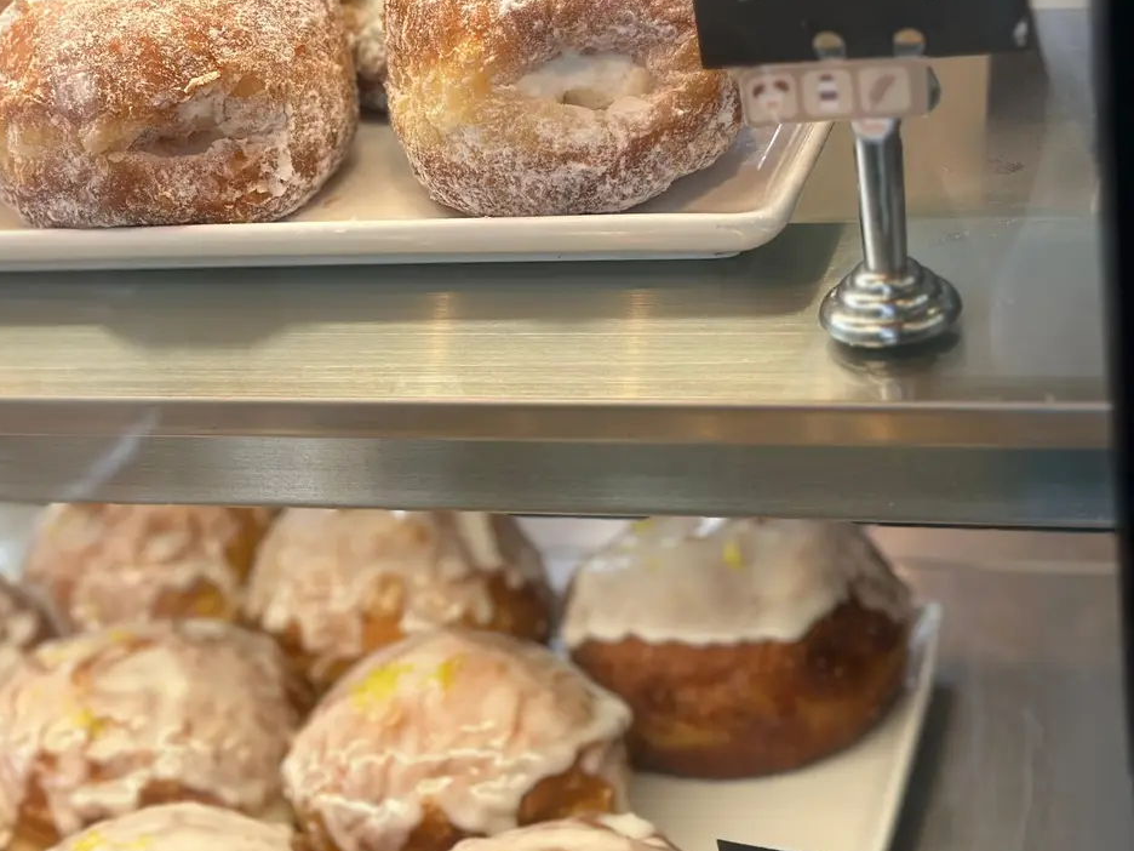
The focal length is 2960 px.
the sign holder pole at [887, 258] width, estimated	29 mm
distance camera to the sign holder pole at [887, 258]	724 mm
